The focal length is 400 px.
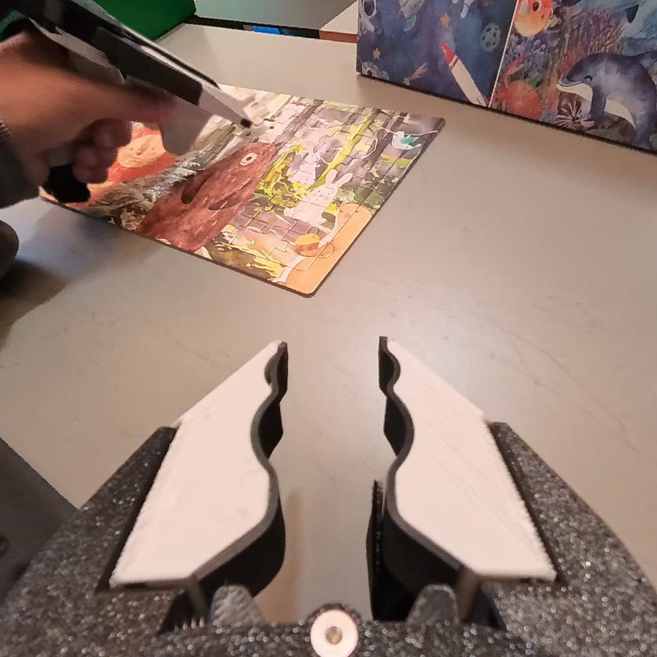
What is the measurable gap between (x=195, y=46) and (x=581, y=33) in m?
0.446

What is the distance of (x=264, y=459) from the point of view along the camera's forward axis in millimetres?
88

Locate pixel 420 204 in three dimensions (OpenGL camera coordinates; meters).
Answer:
(0.067, 0.085, -0.300)

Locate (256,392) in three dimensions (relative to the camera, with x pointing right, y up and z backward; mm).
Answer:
(-19, -18, -104)

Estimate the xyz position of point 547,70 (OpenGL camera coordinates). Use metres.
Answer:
(0.163, 0.185, -0.319)

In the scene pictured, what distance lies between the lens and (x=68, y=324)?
0.278 m

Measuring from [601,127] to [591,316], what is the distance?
0.570ft

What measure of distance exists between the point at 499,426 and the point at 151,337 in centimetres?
22.9

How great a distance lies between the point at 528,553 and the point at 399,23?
1.446ft

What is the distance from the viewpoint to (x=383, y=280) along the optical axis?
10.19 inches

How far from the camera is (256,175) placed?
35.3 centimetres

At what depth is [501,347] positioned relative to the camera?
0.213 m

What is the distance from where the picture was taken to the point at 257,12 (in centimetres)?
59.4

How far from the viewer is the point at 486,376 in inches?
8.03

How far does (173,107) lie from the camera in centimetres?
32.4

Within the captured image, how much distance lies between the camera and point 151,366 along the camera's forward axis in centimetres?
24.4
